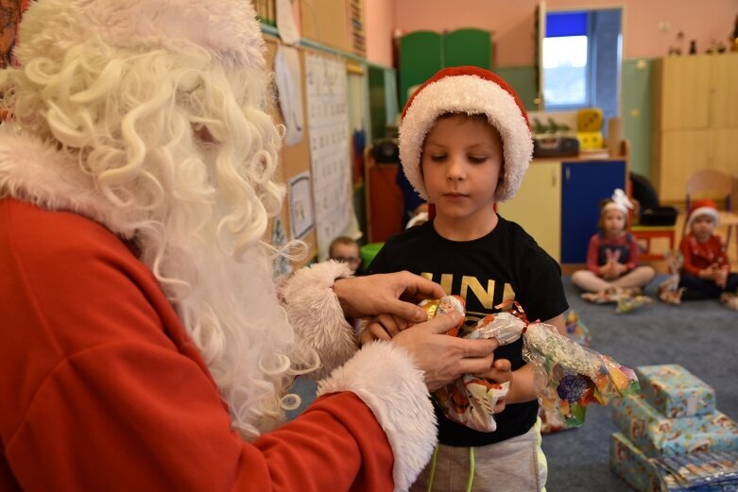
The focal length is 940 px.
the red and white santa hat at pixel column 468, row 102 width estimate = 0.26 meters.
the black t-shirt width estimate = 0.38 meters.
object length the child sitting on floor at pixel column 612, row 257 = 0.53 meters.
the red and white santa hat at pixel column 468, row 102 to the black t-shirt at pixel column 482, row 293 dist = 0.38 meters.
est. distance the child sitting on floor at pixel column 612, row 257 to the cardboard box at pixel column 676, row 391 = 1.97 meters.
